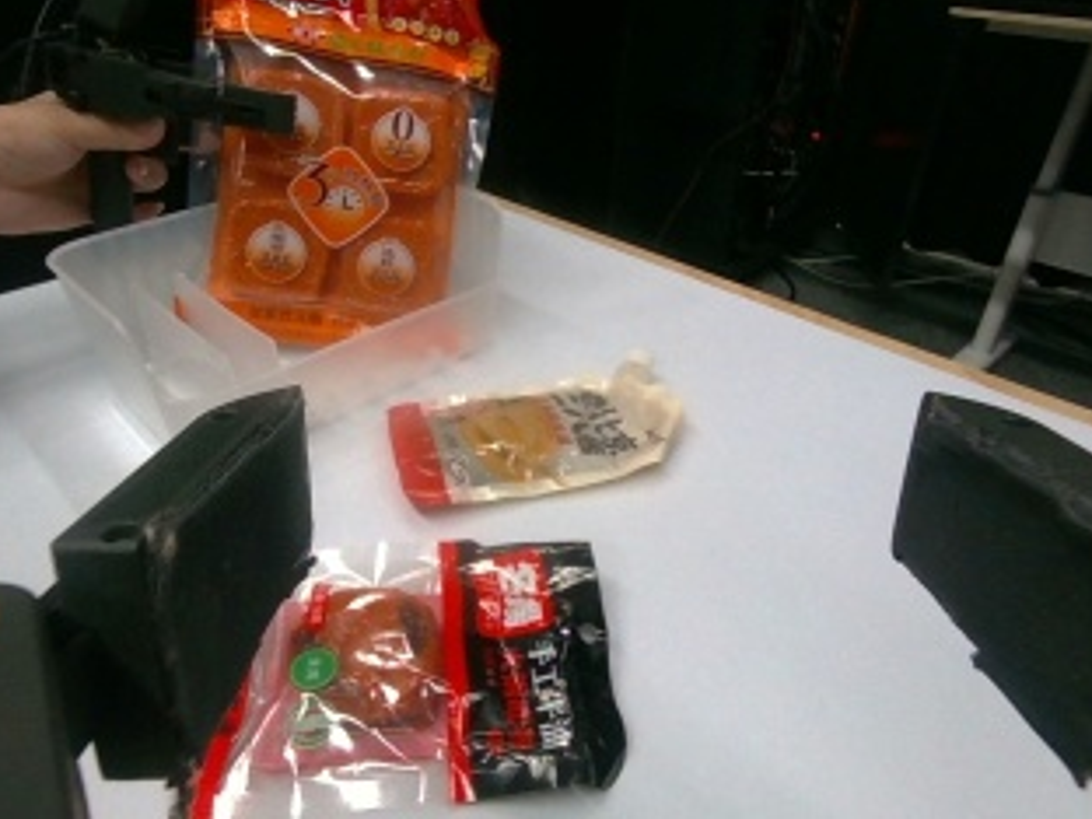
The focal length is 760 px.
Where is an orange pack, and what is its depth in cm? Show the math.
Position in the image: (334, 225)
Edge pixels: (222, 162), (477, 162)
Size in pixels = 477 - 222 = 255 px
Physical size ≈ 15.9 cm
Depth = focal length * physical size / size in pixels = 760 * 15.9 / 255 = 47.4 cm
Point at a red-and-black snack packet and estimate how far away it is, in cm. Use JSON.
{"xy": [537, 733], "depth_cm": 26.7}
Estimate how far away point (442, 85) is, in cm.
47.9
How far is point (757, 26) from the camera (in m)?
1.511
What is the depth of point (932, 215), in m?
1.978
